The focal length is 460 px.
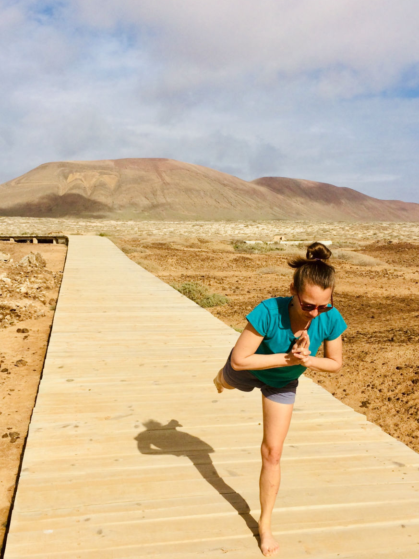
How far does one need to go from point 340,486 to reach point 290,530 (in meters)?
0.56

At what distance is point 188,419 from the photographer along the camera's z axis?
3689 mm

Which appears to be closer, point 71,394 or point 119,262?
point 71,394

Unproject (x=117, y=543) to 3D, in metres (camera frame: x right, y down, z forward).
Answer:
(-0.45, 1.30, 2.25)

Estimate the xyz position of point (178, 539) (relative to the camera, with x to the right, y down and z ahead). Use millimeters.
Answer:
(-156, 1300, 2298)

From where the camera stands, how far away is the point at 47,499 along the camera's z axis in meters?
2.57

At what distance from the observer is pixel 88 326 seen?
21.5 ft

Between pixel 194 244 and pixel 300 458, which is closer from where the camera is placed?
pixel 300 458

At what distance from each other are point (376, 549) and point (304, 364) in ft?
3.56

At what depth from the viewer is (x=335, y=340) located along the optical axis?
2.24m

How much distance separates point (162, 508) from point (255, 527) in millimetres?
513

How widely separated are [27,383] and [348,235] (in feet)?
128

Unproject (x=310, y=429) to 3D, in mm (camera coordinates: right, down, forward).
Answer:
(789, 1167, 3623)

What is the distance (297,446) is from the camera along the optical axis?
331 centimetres

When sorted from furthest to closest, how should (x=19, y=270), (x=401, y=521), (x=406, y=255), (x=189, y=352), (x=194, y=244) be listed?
(x=194, y=244) → (x=406, y=255) → (x=19, y=270) → (x=189, y=352) → (x=401, y=521)

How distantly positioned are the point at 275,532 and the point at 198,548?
1.39 ft

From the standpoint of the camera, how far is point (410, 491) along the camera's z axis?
9.19 feet

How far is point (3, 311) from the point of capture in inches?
351

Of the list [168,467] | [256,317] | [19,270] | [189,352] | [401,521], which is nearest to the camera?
[256,317]

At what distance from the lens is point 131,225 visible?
5318 cm

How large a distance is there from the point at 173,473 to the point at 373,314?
325 inches

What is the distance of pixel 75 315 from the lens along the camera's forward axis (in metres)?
7.25

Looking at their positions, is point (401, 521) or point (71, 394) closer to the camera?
point (401, 521)
